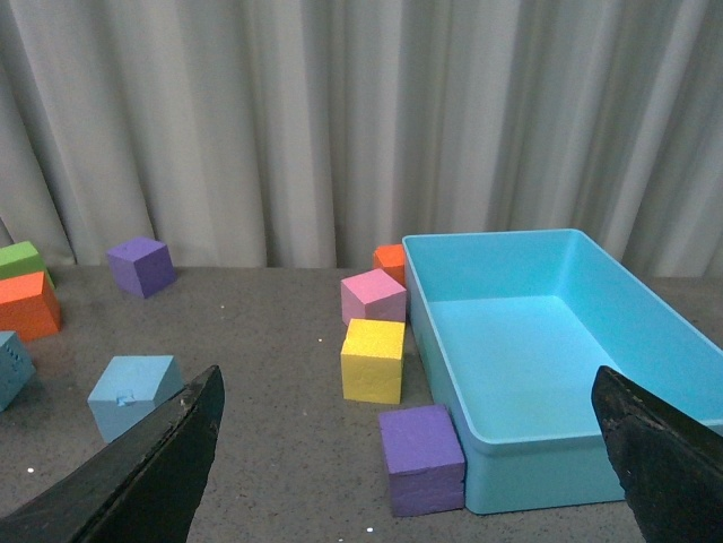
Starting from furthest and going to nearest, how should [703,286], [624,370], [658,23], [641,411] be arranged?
1. [703,286]
2. [658,23]
3. [624,370]
4. [641,411]

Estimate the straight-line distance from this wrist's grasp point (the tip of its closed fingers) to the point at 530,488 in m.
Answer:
0.303

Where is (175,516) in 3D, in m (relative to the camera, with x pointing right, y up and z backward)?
(-0.034, -0.043, -0.081)

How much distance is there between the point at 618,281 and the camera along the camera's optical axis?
50.8 centimetres

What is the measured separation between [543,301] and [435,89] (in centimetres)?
33.6

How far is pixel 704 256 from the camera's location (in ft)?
2.235

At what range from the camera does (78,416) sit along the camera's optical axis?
45.3cm

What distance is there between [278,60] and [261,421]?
0.442 meters

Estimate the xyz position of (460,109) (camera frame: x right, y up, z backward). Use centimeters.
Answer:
(13.9, 23.8, -63.5)

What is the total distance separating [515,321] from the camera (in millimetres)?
585

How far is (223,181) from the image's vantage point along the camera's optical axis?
64.2 cm

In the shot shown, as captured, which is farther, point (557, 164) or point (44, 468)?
point (557, 164)

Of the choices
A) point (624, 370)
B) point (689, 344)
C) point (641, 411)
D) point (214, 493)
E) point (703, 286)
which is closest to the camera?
point (641, 411)

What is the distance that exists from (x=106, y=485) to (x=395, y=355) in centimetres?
37.9

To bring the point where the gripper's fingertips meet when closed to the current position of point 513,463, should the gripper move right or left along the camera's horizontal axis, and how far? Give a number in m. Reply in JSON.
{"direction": "right", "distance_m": 0.100}

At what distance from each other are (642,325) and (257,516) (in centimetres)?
42.0

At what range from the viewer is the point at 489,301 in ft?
2.068

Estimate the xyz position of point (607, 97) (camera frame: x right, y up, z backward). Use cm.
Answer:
(33.0, 24.1, -60.0)

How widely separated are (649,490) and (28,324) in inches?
26.12

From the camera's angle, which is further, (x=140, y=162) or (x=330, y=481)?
(x=140, y=162)

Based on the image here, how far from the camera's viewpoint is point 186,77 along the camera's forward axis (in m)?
0.568

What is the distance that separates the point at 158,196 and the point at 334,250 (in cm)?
28.3

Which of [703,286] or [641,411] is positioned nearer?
[641,411]

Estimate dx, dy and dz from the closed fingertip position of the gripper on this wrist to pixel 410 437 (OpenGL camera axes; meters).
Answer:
(0.031, -0.104, -0.255)

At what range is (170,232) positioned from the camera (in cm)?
71.6

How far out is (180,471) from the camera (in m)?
0.081

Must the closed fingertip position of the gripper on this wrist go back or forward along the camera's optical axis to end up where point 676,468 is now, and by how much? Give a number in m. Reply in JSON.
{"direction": "back", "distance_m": 0.025}
